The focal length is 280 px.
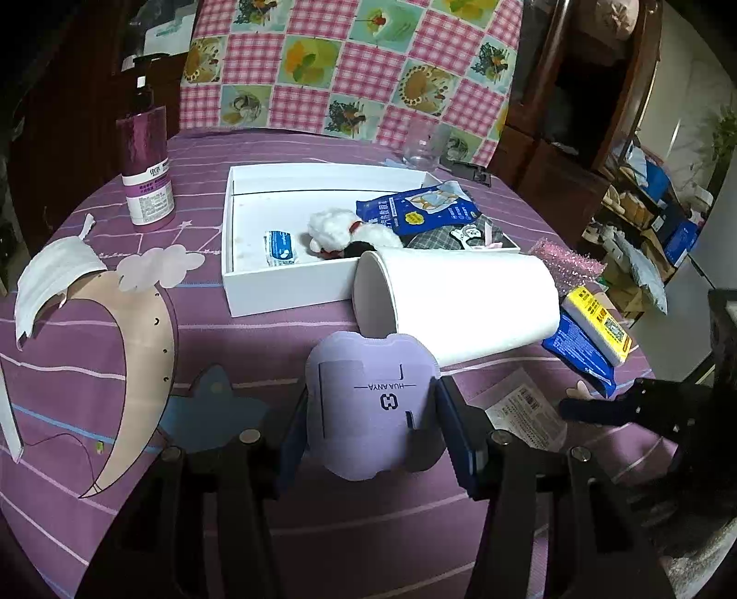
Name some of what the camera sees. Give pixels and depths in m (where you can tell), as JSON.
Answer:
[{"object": "blue wipes packet", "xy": [419, 208], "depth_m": 0.274}, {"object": "fluffy white plush toy", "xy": [341, 231], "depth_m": 0.208}, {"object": "purple striped table", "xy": [323, 544], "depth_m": 0.097}, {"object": "white face mask", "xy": [51, 277]}, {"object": "shallow white cardboard tray", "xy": [286, 295], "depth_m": 0.180}]

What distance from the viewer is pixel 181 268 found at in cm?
19.5

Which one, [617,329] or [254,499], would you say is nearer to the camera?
[254,499]

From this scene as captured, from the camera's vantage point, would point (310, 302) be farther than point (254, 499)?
Yes

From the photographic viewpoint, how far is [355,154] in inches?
18.84

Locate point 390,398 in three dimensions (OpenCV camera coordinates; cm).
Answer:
(0.6, 3.6, 10.8)

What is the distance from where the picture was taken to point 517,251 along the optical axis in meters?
0.251

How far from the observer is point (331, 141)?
1.676ft

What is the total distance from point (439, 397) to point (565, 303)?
0.235 m

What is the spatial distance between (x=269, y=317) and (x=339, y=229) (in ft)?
0.275

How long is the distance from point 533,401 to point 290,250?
0.230 meters

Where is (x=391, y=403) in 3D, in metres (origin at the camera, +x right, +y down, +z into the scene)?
(0.007, 0.037, 0.108)

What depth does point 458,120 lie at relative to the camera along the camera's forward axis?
512 millimetres

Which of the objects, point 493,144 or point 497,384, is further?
point 493,144

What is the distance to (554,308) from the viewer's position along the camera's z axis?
18.2 centimetres

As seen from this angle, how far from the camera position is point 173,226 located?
23.3cm

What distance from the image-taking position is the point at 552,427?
0.535ft

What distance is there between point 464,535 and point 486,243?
23.2cm
